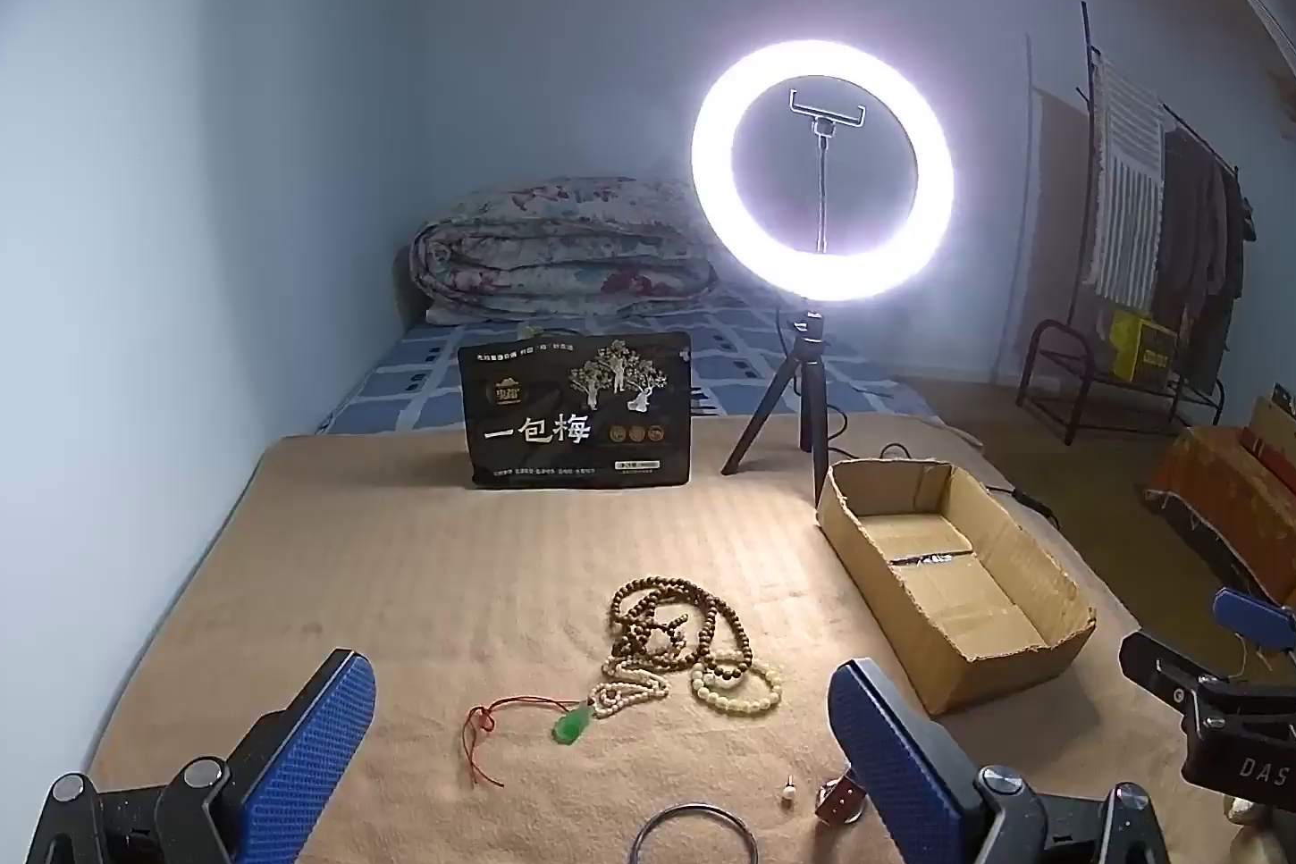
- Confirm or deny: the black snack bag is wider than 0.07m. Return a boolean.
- True
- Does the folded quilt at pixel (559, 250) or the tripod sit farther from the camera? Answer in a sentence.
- Seen from the camera, of the folded quilt and the tripod the further one is the folded quilt.
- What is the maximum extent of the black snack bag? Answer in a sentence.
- The longest measurement of the black snack bag is around 0.237m.
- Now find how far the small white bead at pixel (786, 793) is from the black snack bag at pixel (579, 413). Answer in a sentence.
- The small white bead lies at a distance from the black snack bag of about 0.411m.
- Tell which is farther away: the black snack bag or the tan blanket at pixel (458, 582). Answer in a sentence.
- Of the black snack bag and the tan blanket, the more distant from the viewpoint is the black snack bag.
